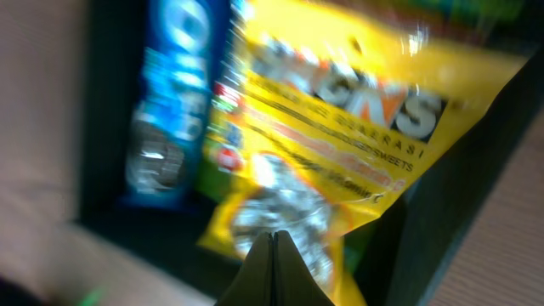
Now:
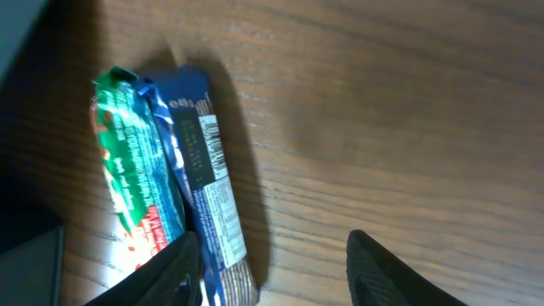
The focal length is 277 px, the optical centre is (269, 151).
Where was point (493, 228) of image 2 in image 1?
out of view
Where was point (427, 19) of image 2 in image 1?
out of view
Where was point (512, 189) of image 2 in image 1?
out of view
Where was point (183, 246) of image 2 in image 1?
on the gripper
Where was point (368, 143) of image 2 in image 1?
out of view
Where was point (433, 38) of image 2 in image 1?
out of view
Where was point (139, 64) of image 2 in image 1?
out of view
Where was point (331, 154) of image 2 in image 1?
out of view
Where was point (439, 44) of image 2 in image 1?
out of view
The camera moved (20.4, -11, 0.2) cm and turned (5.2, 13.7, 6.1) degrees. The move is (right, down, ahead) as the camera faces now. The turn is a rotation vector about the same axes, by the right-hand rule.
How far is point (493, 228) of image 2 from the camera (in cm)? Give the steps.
In image 1: out of view, so can't triangulate
Estimated depth ≈ 14.7 cm
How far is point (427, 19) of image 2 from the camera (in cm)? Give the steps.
In image 1: out of view, so can't triangulate
Estimated depth ≈ 13.4 cm
